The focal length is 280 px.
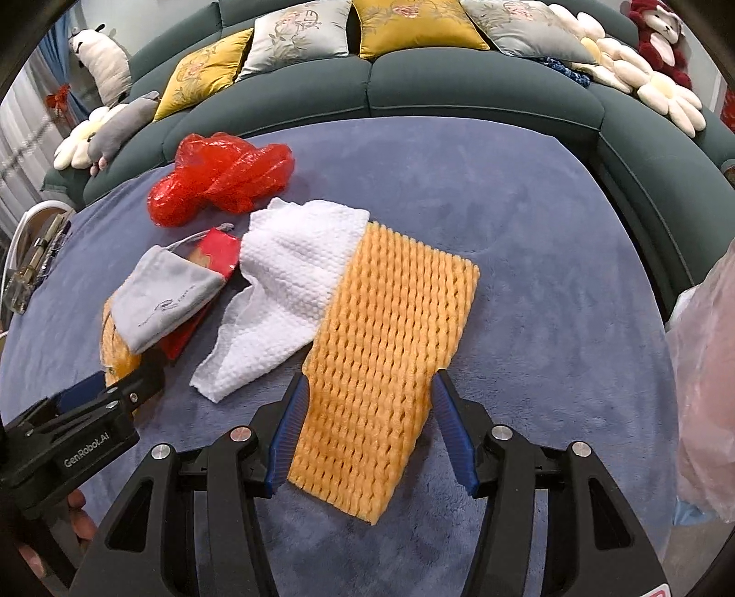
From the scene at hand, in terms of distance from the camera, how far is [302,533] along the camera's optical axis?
0.100 m

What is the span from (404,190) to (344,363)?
5.50 inches

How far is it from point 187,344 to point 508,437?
0.183 m

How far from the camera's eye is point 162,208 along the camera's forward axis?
185mm

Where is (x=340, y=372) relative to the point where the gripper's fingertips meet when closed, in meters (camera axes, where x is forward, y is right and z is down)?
(-0.002, -0.014, -0.007)

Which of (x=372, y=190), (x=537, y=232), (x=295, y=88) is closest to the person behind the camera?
(x=537, y=232)

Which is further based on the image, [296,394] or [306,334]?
[306,334]

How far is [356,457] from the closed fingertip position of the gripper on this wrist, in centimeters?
3.4

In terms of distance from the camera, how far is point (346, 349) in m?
0.132

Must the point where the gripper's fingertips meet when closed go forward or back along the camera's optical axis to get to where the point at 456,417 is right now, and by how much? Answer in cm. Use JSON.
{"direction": "back", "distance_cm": 4.4}

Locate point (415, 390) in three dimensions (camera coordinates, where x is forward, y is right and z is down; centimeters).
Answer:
(12.1, 2.0, 3.6)

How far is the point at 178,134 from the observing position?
0.643 m

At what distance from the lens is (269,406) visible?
0.092m

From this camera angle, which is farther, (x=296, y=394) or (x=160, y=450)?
(x=296, y=394)

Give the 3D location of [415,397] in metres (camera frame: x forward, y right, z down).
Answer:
(0.120, 0.020, 0.039)

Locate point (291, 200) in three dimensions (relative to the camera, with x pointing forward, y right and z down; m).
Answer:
(0.213, -0.063, -0.087)

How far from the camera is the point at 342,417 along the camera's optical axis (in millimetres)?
120

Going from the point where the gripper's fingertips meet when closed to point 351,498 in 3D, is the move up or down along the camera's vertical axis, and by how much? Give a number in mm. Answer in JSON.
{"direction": "down", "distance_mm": 45}

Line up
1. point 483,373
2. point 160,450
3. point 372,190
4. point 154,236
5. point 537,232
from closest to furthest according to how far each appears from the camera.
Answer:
1. point 160,450
2. point 483,373
3. point 537,232
4. point 372,190
5. point 154,236

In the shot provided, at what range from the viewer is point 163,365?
6.00 inches

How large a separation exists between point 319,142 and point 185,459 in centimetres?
29.3

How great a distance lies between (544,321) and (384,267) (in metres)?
0.093

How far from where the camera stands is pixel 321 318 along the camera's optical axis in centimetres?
14.8

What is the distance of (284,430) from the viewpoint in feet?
0.270

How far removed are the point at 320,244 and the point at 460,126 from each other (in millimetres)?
216

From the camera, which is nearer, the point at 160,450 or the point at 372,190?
the point at 160,450

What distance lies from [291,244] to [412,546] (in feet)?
0.573
